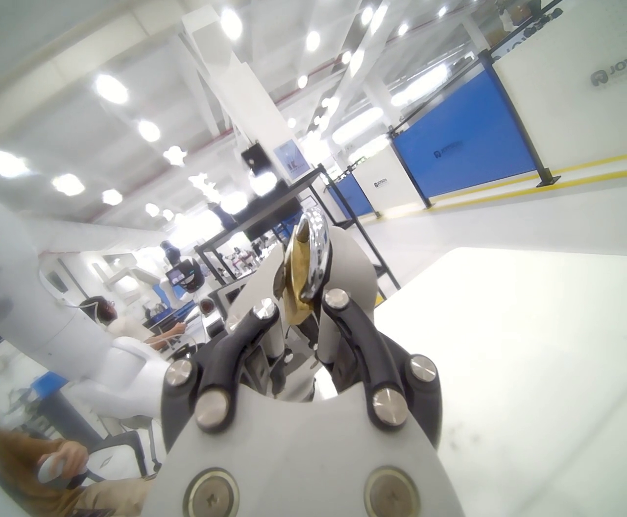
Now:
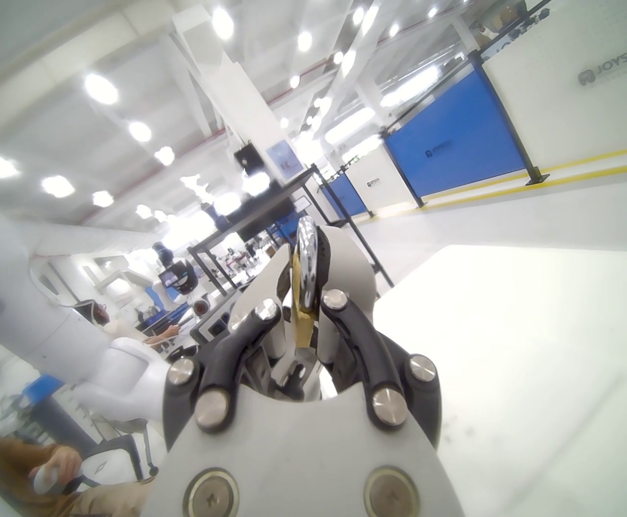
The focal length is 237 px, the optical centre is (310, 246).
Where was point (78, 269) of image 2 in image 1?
[87, 266]
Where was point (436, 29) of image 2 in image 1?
[446, 28]
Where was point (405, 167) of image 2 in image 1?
[413, 167]
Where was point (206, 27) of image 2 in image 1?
[215, 27]
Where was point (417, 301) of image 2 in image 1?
[423, 304]
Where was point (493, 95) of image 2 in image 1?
[503, 95]
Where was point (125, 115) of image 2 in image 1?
[135, 115]
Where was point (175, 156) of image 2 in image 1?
[183, 156]
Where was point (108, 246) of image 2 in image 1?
[117, 243]
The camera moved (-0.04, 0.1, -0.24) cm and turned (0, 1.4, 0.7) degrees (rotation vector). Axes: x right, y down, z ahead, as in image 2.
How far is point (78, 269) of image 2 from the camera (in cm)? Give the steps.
Same point in image 1: (87, 266)
Lens distortion: too large to triangulate
Depth ≈ 499.9 cm
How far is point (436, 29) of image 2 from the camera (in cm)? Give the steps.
Same point in image 1: (446, 28)
Lens distortion: too large to triangulate
Depth ≈ 507.3 cm
